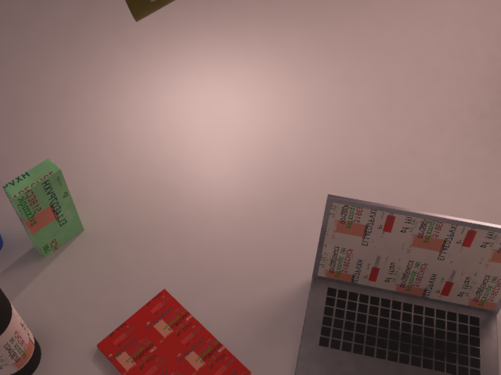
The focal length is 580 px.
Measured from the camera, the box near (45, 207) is 99.9 centimetres away.
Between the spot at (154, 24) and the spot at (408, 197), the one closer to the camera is the spot at (408, 197).
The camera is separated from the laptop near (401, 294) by 102.5 centimetres.
